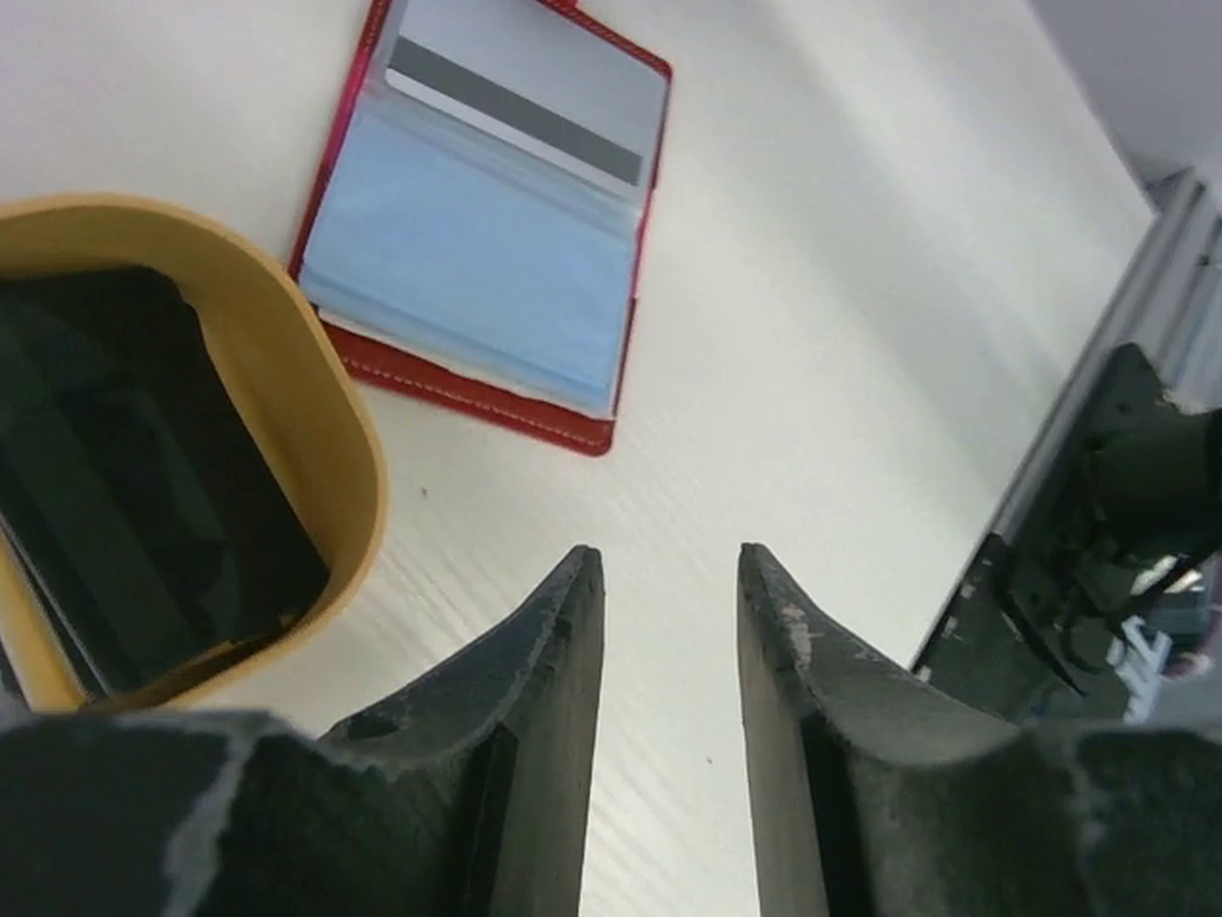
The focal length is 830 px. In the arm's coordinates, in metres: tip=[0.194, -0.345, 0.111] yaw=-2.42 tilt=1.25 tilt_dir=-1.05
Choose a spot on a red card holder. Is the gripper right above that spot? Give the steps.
Red card holder: pixel (388, 367)
Going straight down, the gripper lands at: (484, 624)
Offset right in the picture ≈ -0.035 m
Offset up in the picture ≈ 0.068 m
Picture right, in the arm's axes = (cos(yaw), sin(yaw)) = (cos(-2.42), sin(-2.42)) = (-0.751, -0.661)
Picture up, in the arm's axes = (-sin(yaw), cos(yaw)) = (0.661, -0.751)
Move = offset right * picture right + offset up * picture up = -0.035 * (-0.751, -0.661) + 0.068 * (0.661, -0.751) = (0.071, -0.028) m
New position = tip + move = (0.194, -0.345) + (0.071, -0.028) = (0.265, -0.373) m
Length of the move = sqrt(0.071^2 + (-0.028)^2) = 0.076 m
Lined up (within 0.02 m)? 0.076 >= 0.02, so no
